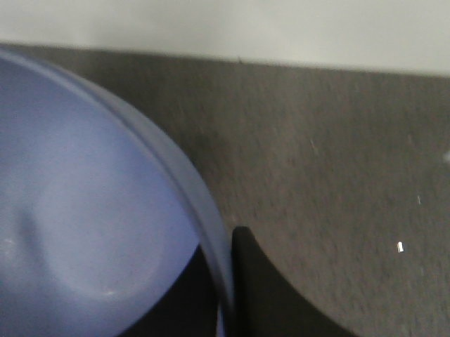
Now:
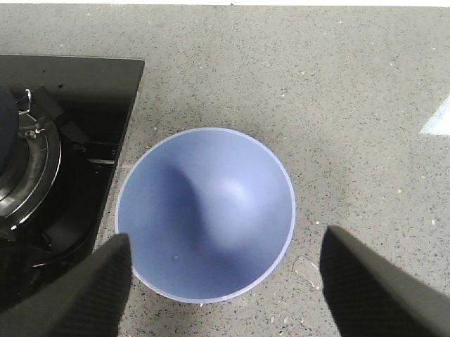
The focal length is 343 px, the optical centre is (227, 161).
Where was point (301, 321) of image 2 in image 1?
out of view
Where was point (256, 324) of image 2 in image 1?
out of view
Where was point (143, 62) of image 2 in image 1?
hidden
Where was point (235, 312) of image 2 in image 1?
out of view
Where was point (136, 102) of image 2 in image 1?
hidden
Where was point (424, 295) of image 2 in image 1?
on the gripper
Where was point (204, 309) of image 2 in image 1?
out of view
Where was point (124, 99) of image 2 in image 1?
hidden
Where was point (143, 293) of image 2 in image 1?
out of view
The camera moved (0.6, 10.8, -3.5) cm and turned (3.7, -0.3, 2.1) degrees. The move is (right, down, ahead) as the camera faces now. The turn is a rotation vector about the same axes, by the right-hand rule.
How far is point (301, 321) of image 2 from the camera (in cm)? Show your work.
In image 1: out of view, so can't triangulate
Estimated depth ≈ 30.4 cm
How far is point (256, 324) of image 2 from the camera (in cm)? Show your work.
In image 1: out of view, so can't triangulate
Estimated depth ≈ 30.6 cm
